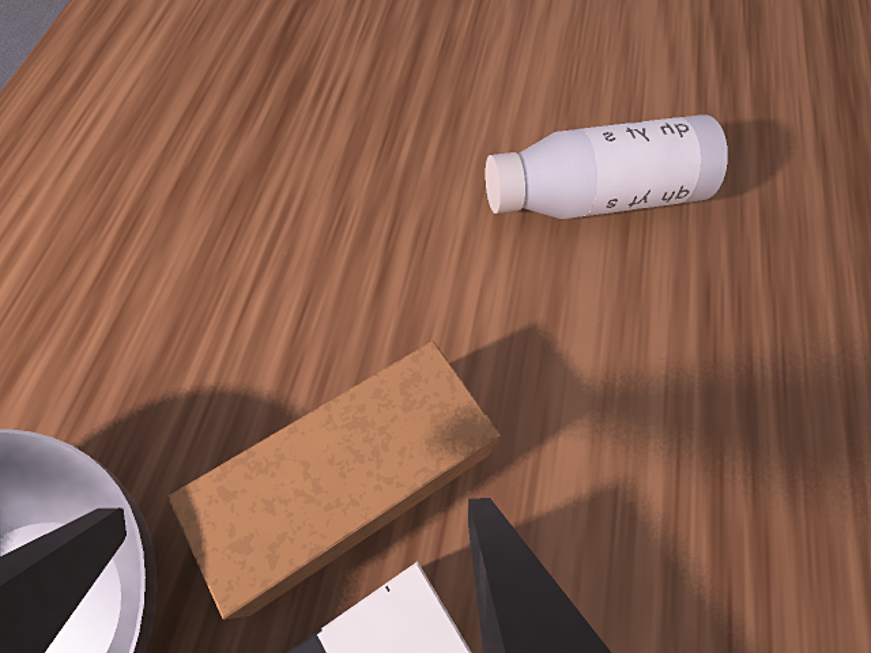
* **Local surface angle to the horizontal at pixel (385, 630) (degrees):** 0
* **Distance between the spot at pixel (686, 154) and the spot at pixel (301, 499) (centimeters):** 24.5
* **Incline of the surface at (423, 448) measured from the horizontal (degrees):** 0
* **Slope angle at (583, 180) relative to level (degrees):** 46
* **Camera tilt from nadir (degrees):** 25
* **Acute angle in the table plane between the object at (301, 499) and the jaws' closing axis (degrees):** 32
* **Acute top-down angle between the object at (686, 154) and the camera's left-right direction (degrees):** 11
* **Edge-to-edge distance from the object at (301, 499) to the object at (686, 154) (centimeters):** 8.9
